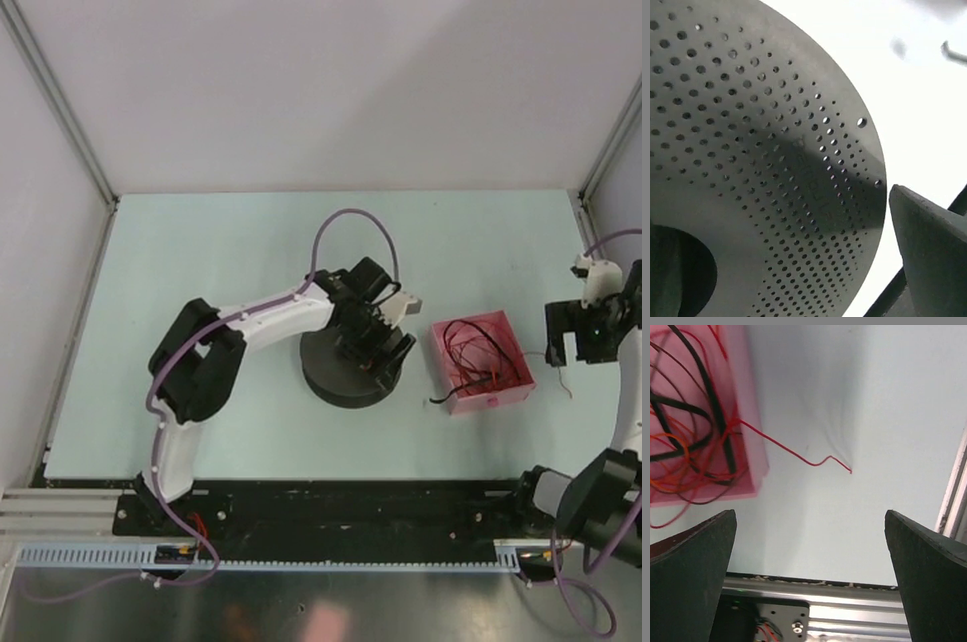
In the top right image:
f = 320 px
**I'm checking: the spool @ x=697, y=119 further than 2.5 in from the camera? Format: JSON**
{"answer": true}

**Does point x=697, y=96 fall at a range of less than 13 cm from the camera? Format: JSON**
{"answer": true}

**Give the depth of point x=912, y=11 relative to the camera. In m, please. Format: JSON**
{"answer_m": 0.181}

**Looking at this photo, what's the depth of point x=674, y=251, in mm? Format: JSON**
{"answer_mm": 114}

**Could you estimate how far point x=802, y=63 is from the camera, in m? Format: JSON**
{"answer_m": 0.097}

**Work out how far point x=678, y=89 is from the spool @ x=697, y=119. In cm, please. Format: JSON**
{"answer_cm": 1.0}

